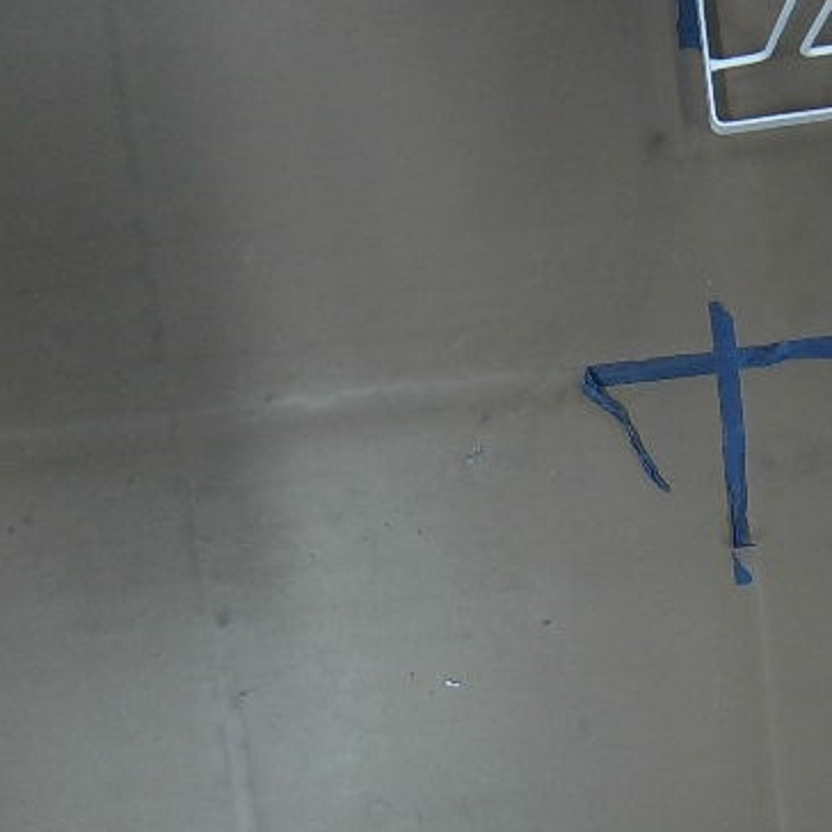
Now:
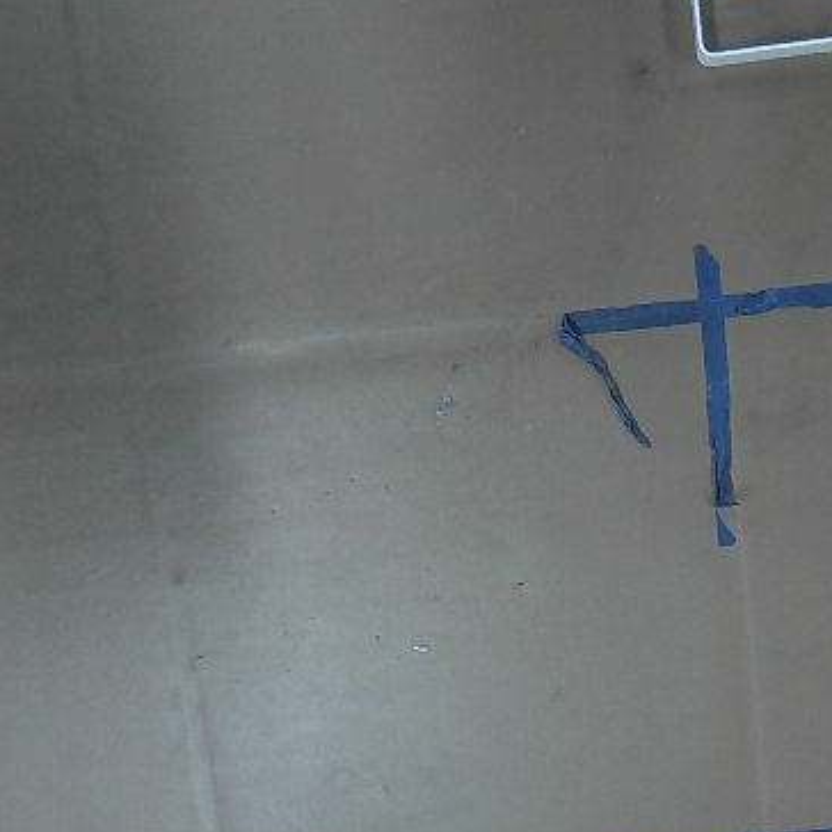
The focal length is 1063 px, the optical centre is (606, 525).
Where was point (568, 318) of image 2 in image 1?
[590, 371]
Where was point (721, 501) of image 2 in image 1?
[737, 542]
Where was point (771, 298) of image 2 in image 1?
[783, 350]
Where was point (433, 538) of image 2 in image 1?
[464, 579]
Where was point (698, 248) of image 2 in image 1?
[713, 304]
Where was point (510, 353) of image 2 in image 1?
[536, 404]
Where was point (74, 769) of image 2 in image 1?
[123, 801]
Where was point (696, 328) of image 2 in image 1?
[712, 378]
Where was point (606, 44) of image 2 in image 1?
[625, 114]
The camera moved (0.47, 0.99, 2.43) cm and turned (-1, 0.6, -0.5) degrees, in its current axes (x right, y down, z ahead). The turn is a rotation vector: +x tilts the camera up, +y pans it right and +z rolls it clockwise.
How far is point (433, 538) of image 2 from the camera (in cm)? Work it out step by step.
Match in image 1: (464, 579)
Lens distortion: small
With the camera's turn undone = (464, 579) rotated by (1, -0.6, 0.5) degrees = (452, 559)
Parallax in y = 559 - 538 = 21 px
Pixels from centre = 559 - 525 = 34 px
Depth = (focal length * move down - pixels from centre * move ahead) / parallax = (1063 * 0.99 - 34 * 2.43) / 21 = (1052.37 - 82.62) / 21 = 969.75 / 21 = 46.2 cm
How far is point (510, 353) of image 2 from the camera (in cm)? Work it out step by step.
Match in image 1: (536, 404)
Lens distortion: small
With the camera's turn undone = (536, 404) rotated by (1, -0.6, 0.5) degrees = (526, 384)
Parallax in y = 384 - 353 = 31 px
Pixels from centre = 384 - 525 = -141 px
Depth = (focal length * move down - pixels from centre * move ahead) / parallax = (1063 * 0.99 - (-141) * 2.43) / 31 = (1052.37 - (-342.63)) / 31 = 1395 / 31 = 45.0 cm
